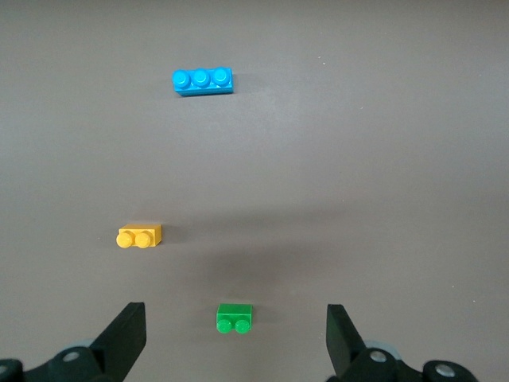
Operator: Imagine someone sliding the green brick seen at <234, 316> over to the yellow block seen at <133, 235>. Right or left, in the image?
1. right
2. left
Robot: 2
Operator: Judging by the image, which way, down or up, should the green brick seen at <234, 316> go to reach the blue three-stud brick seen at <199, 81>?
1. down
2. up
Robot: 2
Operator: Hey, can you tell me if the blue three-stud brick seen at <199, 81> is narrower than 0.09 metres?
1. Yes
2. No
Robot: 1
